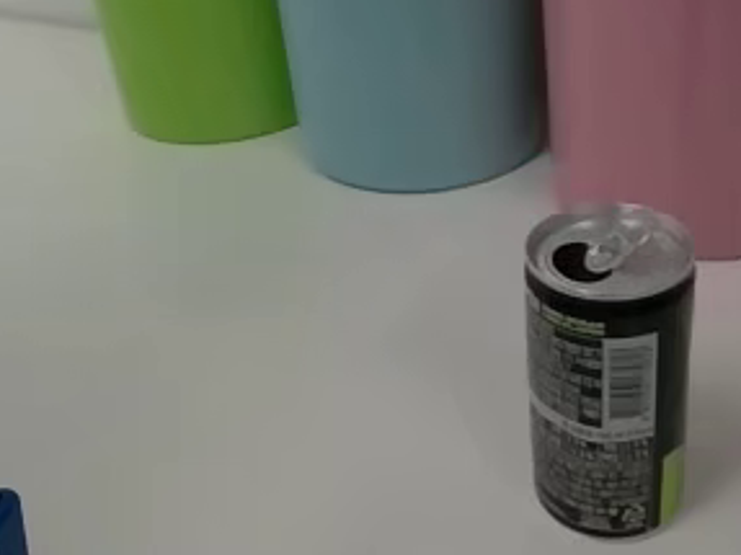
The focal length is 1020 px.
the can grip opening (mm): 49
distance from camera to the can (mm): 295
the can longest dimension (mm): 111
